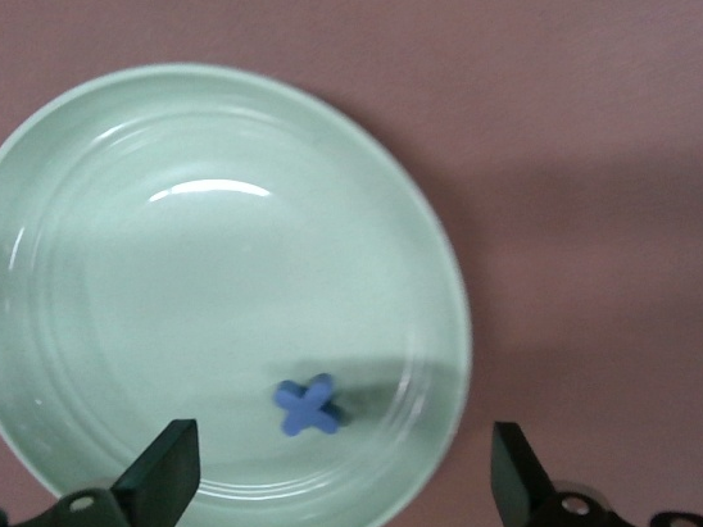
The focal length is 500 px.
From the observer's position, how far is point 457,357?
0.569 feet

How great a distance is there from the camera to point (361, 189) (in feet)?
0.600

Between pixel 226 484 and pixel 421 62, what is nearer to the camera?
pixel 421 62

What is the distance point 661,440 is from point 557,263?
8.9 centimetres

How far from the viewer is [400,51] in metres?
0.180

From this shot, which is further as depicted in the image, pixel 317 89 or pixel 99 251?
pixel 99 251

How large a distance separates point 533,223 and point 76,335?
197mm

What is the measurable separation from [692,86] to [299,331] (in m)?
0.172

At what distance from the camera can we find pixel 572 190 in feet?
0.596

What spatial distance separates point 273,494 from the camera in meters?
0.220

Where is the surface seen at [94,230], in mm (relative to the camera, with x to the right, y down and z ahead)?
(-105, -14, 208)

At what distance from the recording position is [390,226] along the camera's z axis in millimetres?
184

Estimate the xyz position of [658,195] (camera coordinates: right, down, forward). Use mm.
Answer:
(114, -25, 178)

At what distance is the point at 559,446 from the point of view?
0.205 metres

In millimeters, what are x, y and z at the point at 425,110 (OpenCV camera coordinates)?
(27, -57, 183)

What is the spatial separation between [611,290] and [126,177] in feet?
0.641

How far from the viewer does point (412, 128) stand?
0.608ft

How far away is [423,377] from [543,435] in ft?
0.198

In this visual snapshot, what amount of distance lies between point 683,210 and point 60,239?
0.245 metres

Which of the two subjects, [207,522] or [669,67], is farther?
[207,522]

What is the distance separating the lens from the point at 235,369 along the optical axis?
213 millimetres
